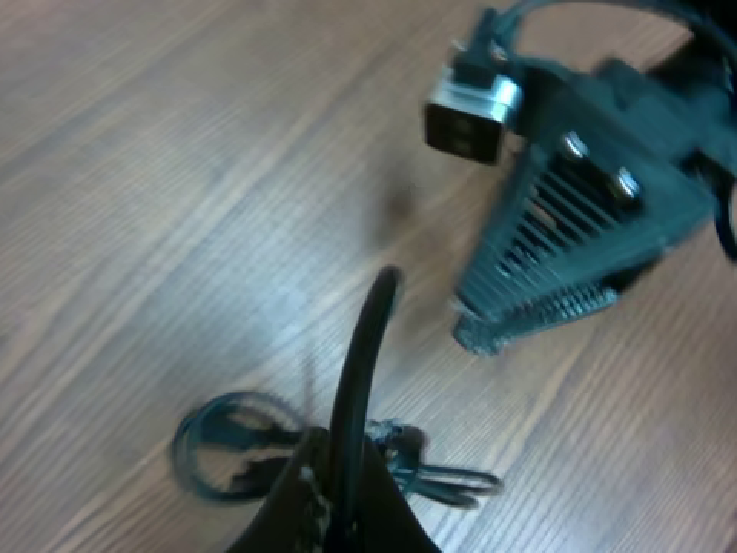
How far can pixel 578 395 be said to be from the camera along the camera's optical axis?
39.5 cm

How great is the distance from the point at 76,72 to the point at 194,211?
131mm

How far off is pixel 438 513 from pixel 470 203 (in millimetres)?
232

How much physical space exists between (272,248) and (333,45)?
17.3cm

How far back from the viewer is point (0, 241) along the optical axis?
0.31 metres

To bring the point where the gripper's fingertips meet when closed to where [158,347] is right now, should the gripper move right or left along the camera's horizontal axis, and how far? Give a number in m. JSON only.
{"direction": "left", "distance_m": 0.135}

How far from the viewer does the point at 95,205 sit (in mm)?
332

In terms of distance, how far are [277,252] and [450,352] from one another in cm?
14.8

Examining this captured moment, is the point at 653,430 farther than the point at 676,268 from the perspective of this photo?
No

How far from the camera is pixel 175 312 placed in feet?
1.09

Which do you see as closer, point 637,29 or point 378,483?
point 378,483

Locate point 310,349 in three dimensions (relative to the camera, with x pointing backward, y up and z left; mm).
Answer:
(-351, -51, 41)

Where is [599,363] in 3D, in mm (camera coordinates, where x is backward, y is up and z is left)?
(-404, -69, -183)

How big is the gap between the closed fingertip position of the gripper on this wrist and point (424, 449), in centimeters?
28.2

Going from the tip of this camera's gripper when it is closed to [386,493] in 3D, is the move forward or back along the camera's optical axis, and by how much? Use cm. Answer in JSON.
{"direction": "back", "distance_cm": 2.7}

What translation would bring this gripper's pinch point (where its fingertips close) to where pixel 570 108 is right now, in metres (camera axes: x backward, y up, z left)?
(-0.079, 0.092, -0.075)

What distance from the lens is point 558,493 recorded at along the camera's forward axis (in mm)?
378

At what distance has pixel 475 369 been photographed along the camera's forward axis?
378 mm

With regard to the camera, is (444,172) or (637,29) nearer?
(444,172)

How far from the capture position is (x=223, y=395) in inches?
13.06

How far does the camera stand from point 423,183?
0.39m

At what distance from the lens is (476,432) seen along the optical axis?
0.37m

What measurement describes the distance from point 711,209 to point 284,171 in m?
0.28

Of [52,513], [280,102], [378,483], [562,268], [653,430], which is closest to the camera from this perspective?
[378,483]

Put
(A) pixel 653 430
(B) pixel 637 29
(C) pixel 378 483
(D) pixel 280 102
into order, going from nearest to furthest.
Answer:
(C) pixel 378 483
(D) pixel 280 102
(A) pixel 653 430
(B) pixel 637 29

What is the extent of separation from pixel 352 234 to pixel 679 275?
0.29m

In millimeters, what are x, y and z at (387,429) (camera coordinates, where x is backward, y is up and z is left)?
(-354, -108, -13)
